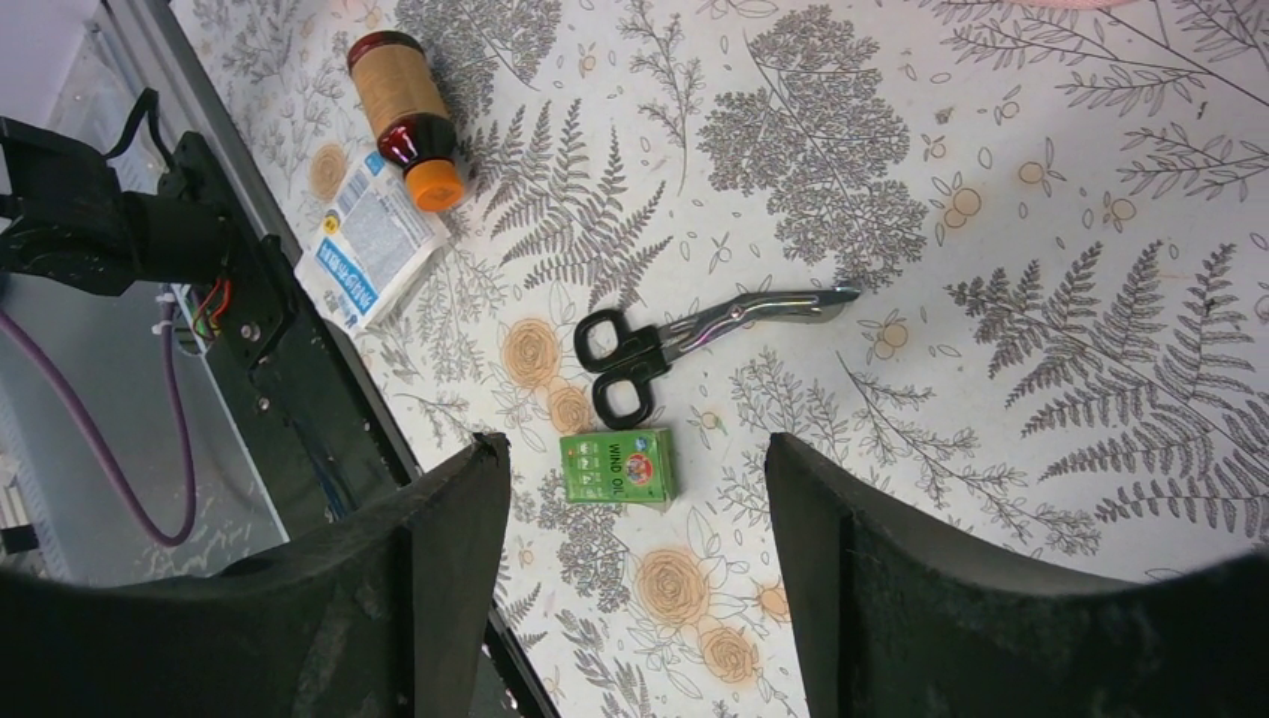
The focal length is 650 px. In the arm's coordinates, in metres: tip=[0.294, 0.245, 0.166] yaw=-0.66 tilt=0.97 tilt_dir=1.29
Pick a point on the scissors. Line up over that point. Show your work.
Scissors: pixel (654, 347)
Where the gripper would land: (814, 406)
Gap right in the picture ≈ -0.078 m
Gap up in the picture ≈ 0.028 m
Picture right, in the arm's axes = (cos(yaw), sin(yaw)) = (cos(-0.66), sin(-0.66)) = (0.790, -0.613)
Picture up, in the arm's axes = (-sin(yaw), cos(yaw)) = (0.613, 0.790)
Move = gap right × picture right + gap up × picture up = -0.078 × (0.790, -0.613) + 0.028 × (0.613, 0.790) = (-0.044, 0.070) m
Goal = tip + move = (0.294, 0.245) + (-0.044, 0.070) = (0.250, 0.315) m
Length of the move = √((-0.044)² + 0.070²) = 0.083 m
Already lined up (within 0.02 m)? 0.083 ≥ 0.02, so no
